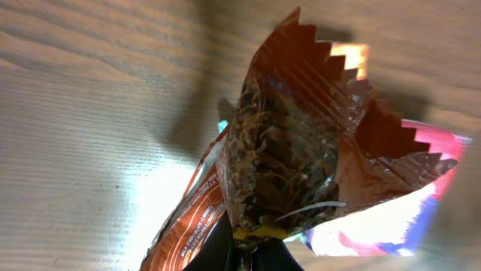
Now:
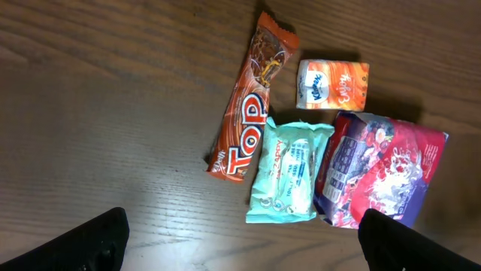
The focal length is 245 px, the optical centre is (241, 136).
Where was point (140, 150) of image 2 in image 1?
[65, 161]
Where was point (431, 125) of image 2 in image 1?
[440, 122]
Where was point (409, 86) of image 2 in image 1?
[415, 74]
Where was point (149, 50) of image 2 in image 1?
[59, 28]
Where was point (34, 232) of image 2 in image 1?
out of view
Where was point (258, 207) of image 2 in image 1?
hidden
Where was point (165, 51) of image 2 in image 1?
[83, 30]
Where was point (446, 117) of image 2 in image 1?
[459, 112]
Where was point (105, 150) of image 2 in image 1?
[16, 163]
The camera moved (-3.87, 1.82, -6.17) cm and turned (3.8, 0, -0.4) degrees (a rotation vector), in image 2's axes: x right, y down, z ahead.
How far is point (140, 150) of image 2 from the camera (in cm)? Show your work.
In image 1: (65, 161)
Lens distortion: small
Corrected for the turn = (65, 161) rotated by (-3.8, 0, 0.4) degrees = (63, 176)
Parallax in x = 63 − 140 = -77 px
Pixels from centre = 63 − 241 = -178 px
Depth = (focal length × move right − pixels from centre × move ahead) ÷ parallax = (245 × (-3.87) − (-178) × (-6.17)) ÷ (-77) = (-948.15 − 1098.26) ÷ (-77) = -2046.41 ÷ (-77) = 26.6 cm
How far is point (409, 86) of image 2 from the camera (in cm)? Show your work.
In image 1: (415, 74)
Lens distortion: small
Corrected for the turn = (415, 74) rotated by (-3.8, 0, 0.4) degrees = (413, 92)
Parallax in y = 92 − 86 = 6 px, too small to triangulate
Depth ≈ 30.7 cm
